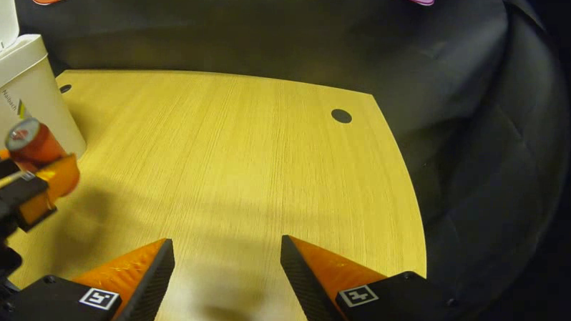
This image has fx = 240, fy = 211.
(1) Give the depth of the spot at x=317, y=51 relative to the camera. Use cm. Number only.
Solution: 49.9
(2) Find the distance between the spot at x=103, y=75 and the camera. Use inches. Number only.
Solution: 18.8
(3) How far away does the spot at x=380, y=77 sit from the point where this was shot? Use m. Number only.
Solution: 0.565
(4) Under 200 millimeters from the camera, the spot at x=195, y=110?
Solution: no
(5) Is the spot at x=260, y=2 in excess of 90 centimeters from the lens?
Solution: no
